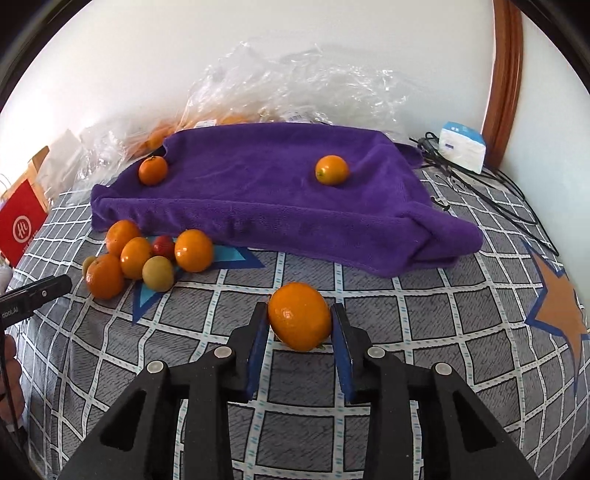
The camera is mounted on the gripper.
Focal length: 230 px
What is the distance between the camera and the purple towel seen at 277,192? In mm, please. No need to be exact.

roughly 220 mm

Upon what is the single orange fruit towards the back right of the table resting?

The purple towel.

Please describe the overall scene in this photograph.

A table covered with a grey cloth bearing a white grid and star shapes holds a purple towel and a number of orange and other round fruits. Clear plastic bags lie behind the towel, and a white and blue device with black cables sits to the right. Black gripper jaws extend into the foreground on either side of an orange fruit.

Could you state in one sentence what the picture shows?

The picture shows a robotic or hand-held gripper positioned around an orange fruit on a cloth-covered table, with more fruit and a purple towel behind it.

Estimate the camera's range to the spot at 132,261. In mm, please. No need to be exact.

roughly 143 mm

